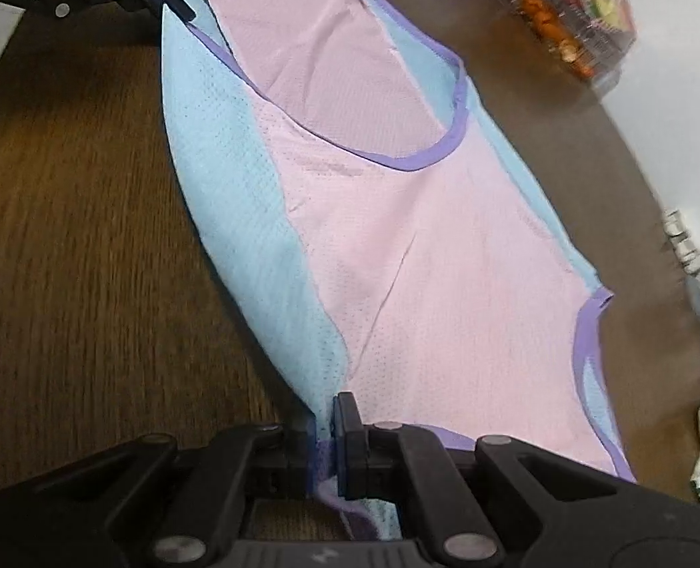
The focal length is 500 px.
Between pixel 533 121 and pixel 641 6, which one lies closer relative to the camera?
pixel 533 121

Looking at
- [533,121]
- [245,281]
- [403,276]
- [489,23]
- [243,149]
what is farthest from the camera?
[489,23]

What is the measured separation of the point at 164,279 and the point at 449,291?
0.151 metres

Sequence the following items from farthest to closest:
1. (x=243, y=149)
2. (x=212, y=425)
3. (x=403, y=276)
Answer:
(x=403, y=276), (x=243, y=149), (x=212, y=425)

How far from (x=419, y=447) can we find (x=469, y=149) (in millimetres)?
309

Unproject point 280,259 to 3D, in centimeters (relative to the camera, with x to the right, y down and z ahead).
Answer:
(-2.8, -1.0, 20.2)

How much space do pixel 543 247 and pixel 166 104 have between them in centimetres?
27.8

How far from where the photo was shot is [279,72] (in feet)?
0.901

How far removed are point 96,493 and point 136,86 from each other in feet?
0.655

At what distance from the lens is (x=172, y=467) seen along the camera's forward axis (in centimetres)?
8.3

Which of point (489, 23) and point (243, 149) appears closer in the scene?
point (243, 149)

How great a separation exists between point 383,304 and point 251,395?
0.258ft

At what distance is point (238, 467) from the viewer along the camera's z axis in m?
0.079

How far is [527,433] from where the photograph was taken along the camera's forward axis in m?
0.249

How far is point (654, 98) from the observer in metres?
0.692

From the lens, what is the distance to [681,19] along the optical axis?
63.4cm

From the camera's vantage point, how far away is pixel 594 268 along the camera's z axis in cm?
40.2

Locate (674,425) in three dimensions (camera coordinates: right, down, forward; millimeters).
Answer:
(301, 129, 375)

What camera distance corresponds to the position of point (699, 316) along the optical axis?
1.815ft

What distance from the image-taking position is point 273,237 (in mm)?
206

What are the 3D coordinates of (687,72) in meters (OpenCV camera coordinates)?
(0.568, -0.352, 0.636)

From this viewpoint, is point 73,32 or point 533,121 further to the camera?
point 533,121

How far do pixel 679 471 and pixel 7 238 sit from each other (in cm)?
49.7
